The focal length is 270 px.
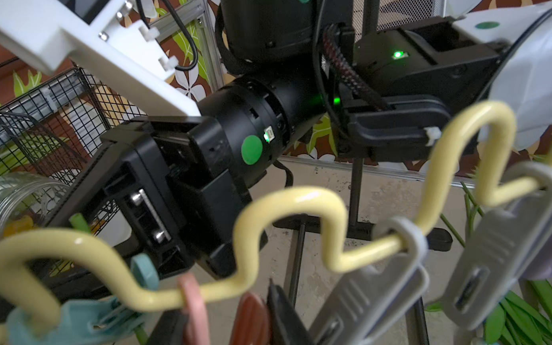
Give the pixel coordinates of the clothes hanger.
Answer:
(290, 198)

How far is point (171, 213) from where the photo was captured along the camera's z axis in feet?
0.390

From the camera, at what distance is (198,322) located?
76 mm

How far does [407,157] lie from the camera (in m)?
0.156

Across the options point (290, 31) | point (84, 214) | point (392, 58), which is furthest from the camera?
point (392, 58)

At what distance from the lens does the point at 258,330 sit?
0.085 m

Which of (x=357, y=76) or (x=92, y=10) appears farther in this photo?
(x=357, y=76)

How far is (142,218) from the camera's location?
0.381 feet

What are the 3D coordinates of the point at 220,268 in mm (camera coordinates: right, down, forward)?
(-24, 38, 115)

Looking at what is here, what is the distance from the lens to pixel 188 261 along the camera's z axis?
12.6 centimetres

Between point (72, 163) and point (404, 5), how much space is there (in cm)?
60.9

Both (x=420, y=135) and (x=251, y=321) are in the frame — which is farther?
(x=420, y=135)

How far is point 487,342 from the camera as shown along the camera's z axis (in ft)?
1.355

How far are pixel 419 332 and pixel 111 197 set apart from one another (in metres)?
0.482

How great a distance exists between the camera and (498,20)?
152 mm

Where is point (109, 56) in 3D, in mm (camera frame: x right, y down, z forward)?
(-65, -43, 93)

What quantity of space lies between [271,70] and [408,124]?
0.075 m

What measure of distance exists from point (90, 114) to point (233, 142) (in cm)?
36.9
